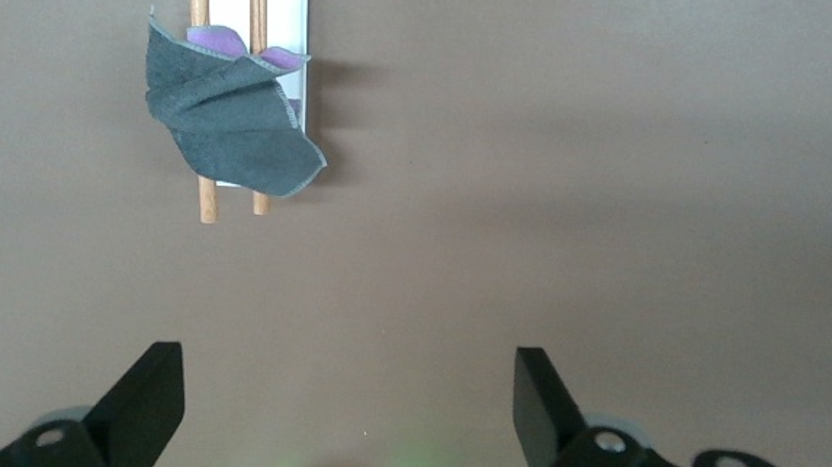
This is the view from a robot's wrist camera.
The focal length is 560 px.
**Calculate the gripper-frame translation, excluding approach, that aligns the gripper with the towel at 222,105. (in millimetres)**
Left by 120 mm, up by 85 mm.

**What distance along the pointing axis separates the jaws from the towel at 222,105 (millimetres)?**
Approximately 291 mm.

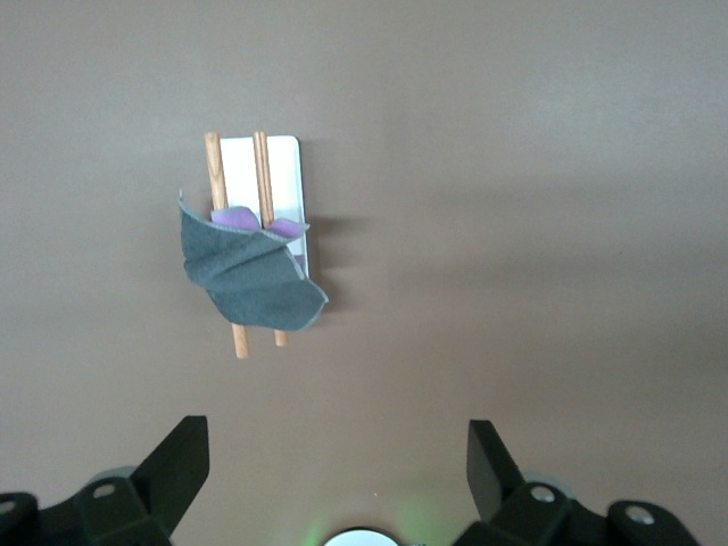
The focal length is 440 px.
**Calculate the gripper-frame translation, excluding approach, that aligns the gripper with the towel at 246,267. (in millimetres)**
Left by 114 mm, up by 47 mm.

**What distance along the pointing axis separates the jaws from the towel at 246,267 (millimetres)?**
Approximately 289 mm.

